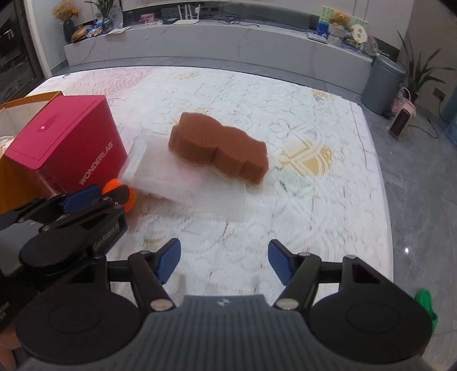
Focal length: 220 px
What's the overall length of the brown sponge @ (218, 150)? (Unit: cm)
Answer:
Probably 11.7 centimeters.
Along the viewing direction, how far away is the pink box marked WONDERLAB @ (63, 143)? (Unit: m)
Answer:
0.156 meters, roughly.
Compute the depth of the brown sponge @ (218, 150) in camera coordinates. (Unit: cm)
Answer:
I'd estimate 22.8 centimeters.
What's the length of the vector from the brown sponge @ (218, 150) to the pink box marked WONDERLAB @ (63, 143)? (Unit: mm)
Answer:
I'd say 164 millimeters.
